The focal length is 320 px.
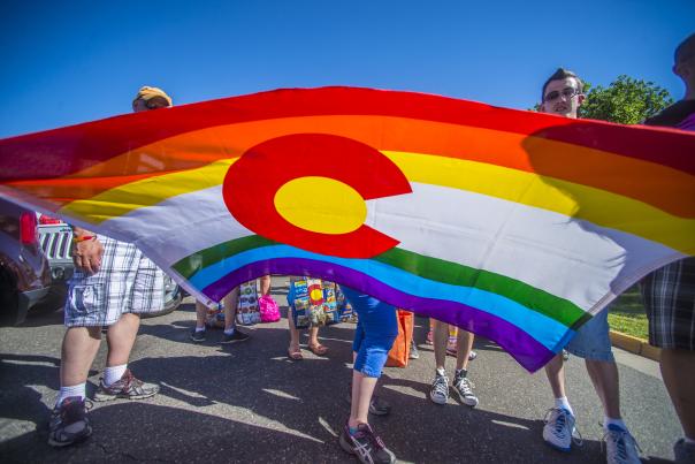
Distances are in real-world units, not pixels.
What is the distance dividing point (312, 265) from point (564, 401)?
1.95 meters

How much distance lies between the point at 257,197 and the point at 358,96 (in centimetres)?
67

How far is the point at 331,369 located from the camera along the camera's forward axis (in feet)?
9.52

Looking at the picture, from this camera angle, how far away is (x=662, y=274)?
1.62 m

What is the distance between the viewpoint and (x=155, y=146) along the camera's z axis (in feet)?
4.78

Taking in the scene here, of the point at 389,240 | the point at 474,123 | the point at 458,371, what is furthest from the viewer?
the point at 458,371

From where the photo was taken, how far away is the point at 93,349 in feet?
6.90

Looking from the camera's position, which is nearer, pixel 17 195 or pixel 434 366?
pixel 17 195

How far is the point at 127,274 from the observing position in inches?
91.0

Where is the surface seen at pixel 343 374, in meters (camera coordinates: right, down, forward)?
(-0.04, 1.25, 2.80)

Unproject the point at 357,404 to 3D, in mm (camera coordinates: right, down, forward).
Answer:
(56, 991, 1834)

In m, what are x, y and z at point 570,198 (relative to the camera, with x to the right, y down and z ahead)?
(0.93, -0.14, 1.34)

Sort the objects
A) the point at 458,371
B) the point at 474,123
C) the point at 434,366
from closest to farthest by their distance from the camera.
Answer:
the point at 474,123 < the point at 458,371 < the point at 434,366

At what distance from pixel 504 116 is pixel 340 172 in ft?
2.33

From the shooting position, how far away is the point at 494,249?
4.77 feet

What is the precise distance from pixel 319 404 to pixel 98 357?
226cm

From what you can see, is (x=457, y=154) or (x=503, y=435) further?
(x=503, y=435)

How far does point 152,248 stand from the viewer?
162cm

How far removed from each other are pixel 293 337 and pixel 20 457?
1.88 m

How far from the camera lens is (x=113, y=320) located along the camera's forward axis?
86.9 inches

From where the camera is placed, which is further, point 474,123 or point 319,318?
point 319,318

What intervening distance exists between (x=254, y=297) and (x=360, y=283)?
2.92m

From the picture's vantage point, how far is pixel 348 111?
52.1 inches
